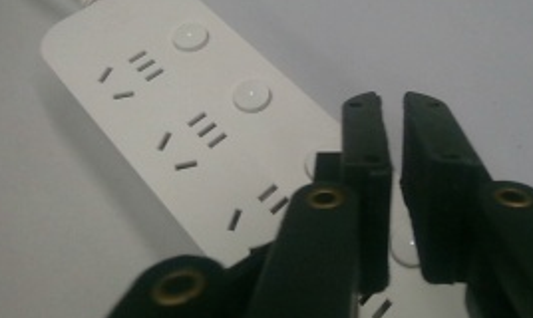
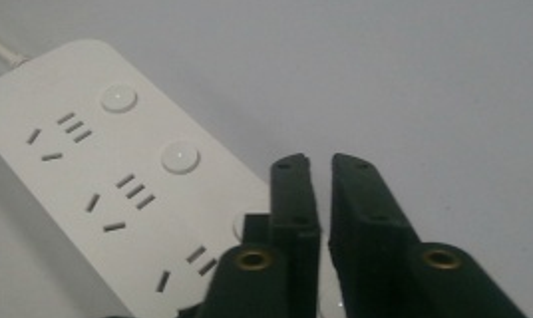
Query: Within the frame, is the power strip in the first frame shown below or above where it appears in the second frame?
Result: above
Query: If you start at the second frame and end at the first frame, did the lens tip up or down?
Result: down
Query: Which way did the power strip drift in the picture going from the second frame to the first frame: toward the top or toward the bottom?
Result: toward the top
